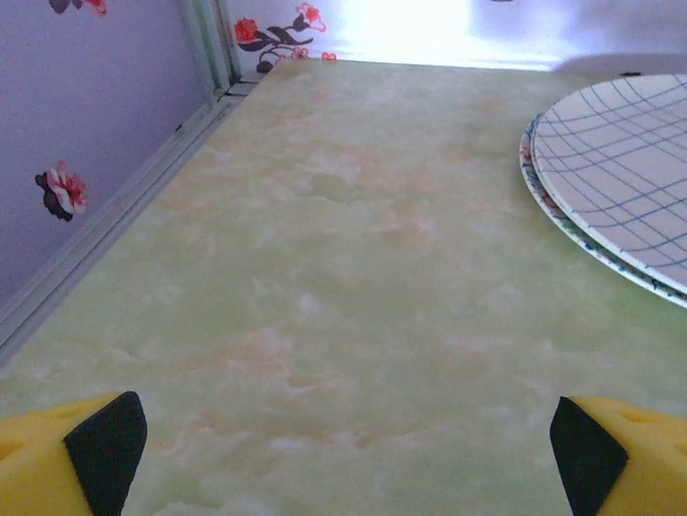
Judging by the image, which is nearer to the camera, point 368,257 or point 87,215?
point 368,257

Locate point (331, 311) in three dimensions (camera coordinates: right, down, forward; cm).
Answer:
(-0.6, 2.7, 21.1)

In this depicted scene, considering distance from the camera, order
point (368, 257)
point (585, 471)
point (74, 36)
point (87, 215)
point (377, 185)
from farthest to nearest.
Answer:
1. point (87, 215)
2. point (74, 36)
3. point (377, 185)
4. point (368, 257)
5. point (585, 471)

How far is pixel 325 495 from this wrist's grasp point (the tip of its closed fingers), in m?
0.08

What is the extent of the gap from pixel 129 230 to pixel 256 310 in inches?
4.35

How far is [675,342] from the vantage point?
0.19m

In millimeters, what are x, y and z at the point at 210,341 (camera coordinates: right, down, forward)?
(-64, 40, 203)

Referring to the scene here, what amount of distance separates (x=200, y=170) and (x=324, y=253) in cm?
12.9

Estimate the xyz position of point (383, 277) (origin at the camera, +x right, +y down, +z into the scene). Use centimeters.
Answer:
(2.1, 1.1, 22.5)

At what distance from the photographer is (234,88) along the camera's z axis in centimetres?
44.1

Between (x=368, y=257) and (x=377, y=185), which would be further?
(x=377, y=185)

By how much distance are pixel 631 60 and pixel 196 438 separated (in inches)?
17.68

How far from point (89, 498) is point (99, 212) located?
31.8cm

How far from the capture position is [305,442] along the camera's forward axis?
0.548 ft

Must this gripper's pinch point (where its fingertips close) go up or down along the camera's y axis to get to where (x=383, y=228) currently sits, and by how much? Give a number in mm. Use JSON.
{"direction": "up", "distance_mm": 47}

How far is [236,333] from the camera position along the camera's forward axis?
205mm

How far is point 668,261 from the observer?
0.20m

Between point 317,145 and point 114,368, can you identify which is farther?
point 317,145

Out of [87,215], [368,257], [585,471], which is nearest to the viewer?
[585,471]

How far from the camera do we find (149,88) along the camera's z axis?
38.2 cm

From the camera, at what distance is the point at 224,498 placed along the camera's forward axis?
6.09 inches

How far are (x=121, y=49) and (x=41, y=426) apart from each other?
0.36 m

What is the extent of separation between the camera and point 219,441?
16.9 cm

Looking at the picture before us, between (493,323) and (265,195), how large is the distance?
0.538 feet

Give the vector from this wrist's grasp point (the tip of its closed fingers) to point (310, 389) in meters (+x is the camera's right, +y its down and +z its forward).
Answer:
(-0.015, 0.027, 0.088)

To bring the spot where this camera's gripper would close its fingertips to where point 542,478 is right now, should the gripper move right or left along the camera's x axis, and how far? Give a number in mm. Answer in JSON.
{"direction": "right", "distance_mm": 72}

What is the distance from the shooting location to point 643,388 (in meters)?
0.17
